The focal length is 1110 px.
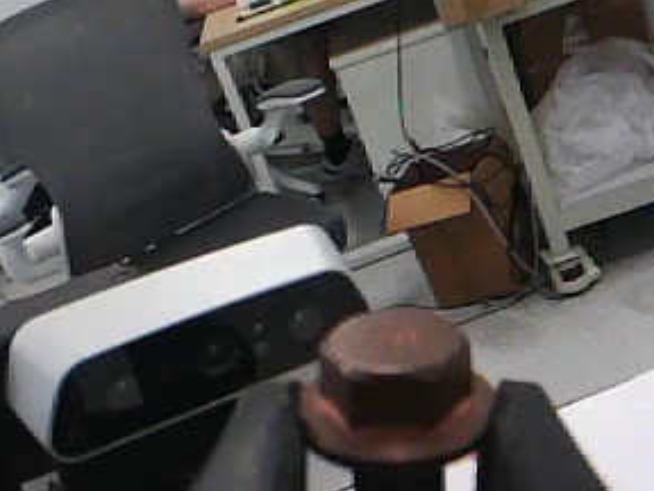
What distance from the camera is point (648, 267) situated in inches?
106.54

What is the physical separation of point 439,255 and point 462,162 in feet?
0.895

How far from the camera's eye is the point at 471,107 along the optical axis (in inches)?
122.75

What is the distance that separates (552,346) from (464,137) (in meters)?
0.788

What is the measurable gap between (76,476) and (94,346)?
3.4 centimetres

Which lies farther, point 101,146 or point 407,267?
point 407,267

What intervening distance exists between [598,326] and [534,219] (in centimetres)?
41.7

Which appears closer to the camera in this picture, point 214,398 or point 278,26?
point 214,398

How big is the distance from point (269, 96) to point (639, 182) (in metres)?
1.177

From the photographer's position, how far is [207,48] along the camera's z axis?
10.594 ft

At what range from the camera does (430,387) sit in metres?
0.104

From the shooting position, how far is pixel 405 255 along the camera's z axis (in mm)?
3295

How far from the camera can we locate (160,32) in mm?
2694

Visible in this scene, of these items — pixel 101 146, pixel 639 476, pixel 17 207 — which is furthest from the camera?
pixel 17 207

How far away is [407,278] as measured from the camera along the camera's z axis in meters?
3.164

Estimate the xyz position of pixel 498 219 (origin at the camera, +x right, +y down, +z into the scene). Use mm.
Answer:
(447, -68, 2849)

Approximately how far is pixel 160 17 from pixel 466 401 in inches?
106.22

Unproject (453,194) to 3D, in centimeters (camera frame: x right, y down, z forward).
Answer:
(32.8, -13.2, 284.5)

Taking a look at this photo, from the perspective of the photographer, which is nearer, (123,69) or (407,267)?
(123,69)

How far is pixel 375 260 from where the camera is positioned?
3327 mm

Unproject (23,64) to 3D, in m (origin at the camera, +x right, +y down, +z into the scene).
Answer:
(-0.706, -0.424, 2.608)

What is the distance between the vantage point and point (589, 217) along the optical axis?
275.3 centimetres

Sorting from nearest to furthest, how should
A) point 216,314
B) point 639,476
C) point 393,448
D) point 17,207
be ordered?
point 393,448 → point 216,314 → point 639,476 → point 17,207
